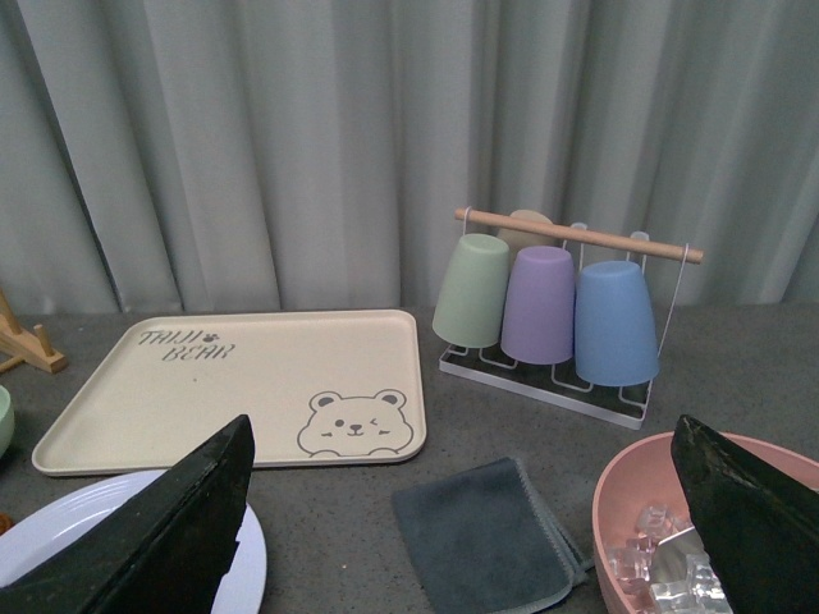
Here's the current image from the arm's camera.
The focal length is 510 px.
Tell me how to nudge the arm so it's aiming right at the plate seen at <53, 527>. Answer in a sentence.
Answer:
The move is 293mm left and 279mm down.
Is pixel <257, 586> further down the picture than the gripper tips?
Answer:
Yes.
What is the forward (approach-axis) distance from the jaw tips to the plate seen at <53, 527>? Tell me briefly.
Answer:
Around 186mm to go.
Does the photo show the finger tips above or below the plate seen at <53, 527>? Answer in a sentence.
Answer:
In the photo, the finger tips are above the plate seen at <53, 527>.
